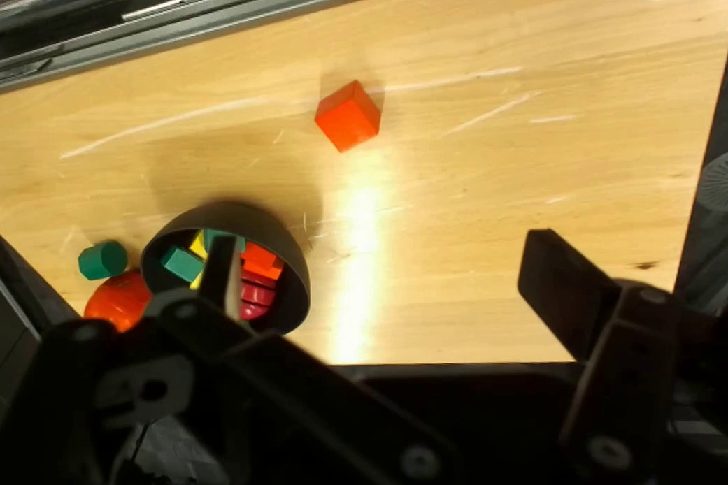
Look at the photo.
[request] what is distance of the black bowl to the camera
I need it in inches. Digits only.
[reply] 19
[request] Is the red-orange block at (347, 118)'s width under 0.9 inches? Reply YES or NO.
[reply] NO.
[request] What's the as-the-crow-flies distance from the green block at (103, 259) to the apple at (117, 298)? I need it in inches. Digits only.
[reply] 2
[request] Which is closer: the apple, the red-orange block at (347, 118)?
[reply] red-orange block
